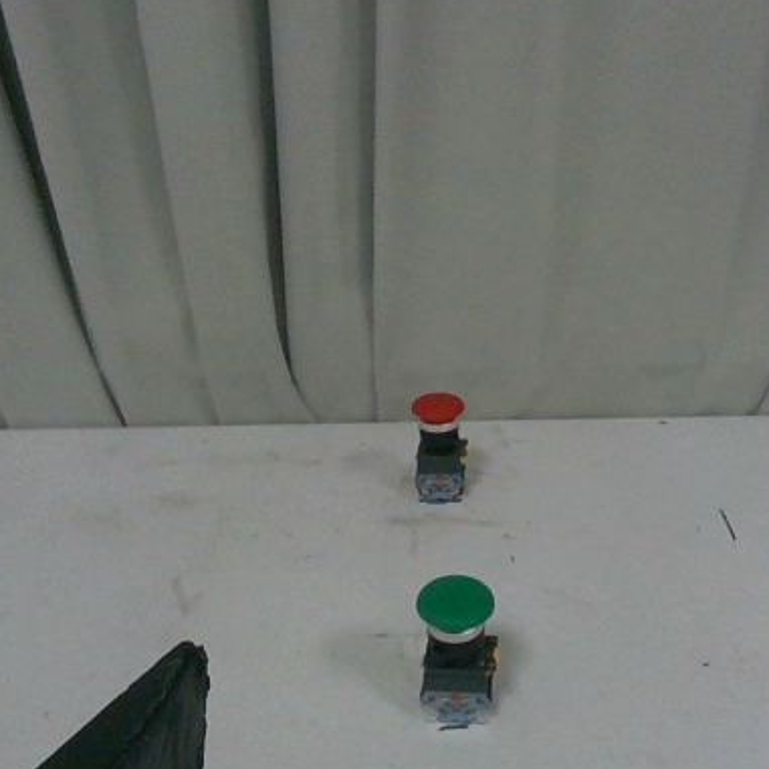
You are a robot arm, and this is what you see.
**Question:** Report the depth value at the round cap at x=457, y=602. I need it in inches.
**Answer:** 15.6 in.

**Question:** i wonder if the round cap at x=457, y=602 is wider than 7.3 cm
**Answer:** No.

